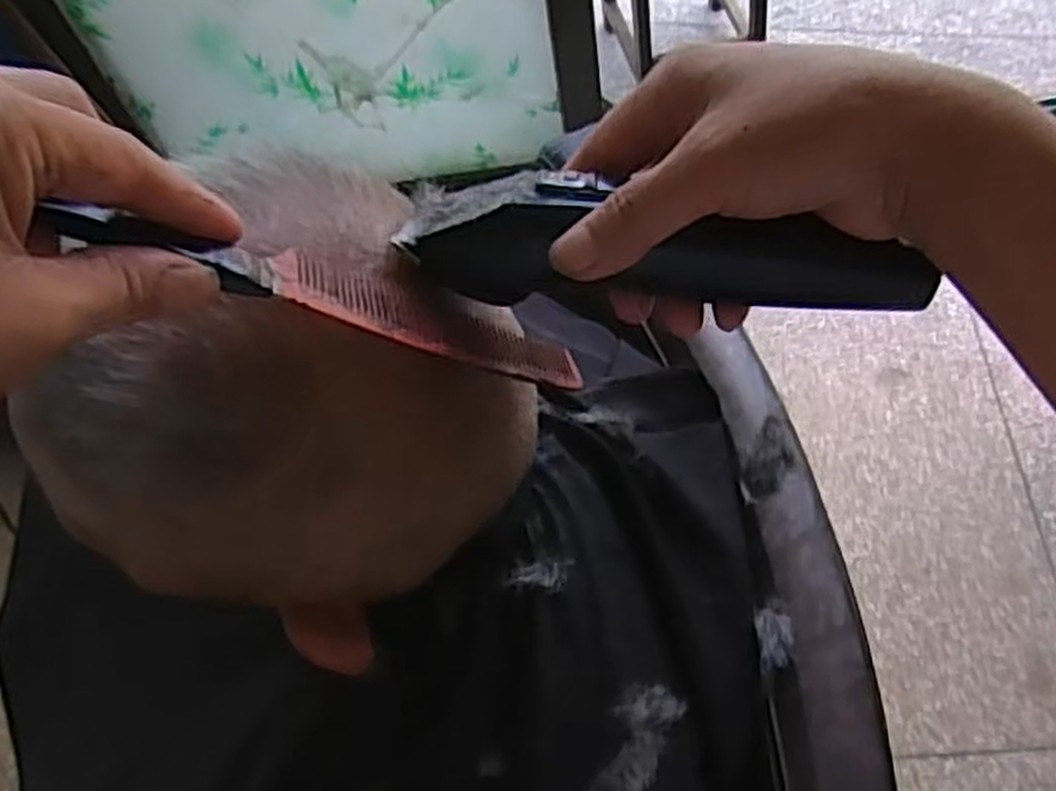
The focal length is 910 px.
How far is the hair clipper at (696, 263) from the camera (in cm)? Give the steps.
Opposite edges: (396, 242), (920, 253)
Physical size ≈ 17.5 cm
Size in pixels = sqrt((920 - 396)^2 + (253 - 242)^2) = 524 px
Distance = focal length * physical size / size in pixels = 910 * 17.5 / 524 = 30.4 cm
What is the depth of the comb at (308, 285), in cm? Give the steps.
Opposite edges: (37, 203), (578, 371)
Physical size ≈ 17.3 cm
Size in pixels = sqrt((578 - 37)^2 + (371 - 203)^2) = 566 px
Distance = focal length * physical size / size in pixels = 910 * 17.3 / 566 = 27.8 cm
